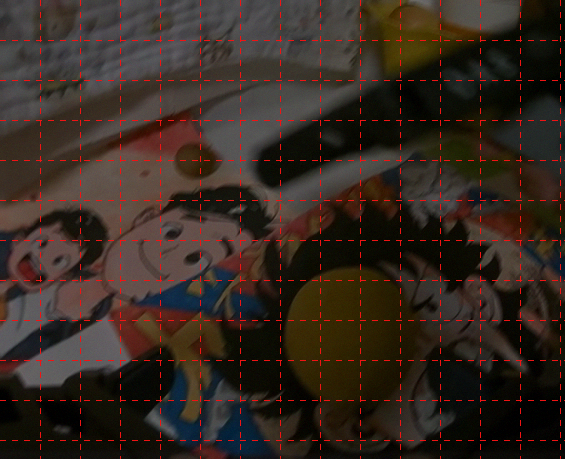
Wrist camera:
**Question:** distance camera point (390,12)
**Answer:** Roughly 34.7 cm.

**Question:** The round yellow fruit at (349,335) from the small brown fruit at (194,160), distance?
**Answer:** Roughly 19.3 cm.

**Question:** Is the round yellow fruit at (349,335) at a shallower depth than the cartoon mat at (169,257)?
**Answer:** Yes.

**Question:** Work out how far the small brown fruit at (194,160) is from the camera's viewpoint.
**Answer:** Roughly 29.0 cm.

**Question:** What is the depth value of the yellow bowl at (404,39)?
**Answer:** Roughly 31.7 cm.

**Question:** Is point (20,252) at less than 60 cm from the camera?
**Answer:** Yes.

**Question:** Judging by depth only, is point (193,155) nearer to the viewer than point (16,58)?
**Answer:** No.

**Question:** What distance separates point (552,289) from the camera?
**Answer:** Roughly 20.7 cm.

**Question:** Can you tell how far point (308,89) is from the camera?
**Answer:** Roughly 39.8 cm.

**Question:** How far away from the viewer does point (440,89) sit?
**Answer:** Roughly 10.8 cm.

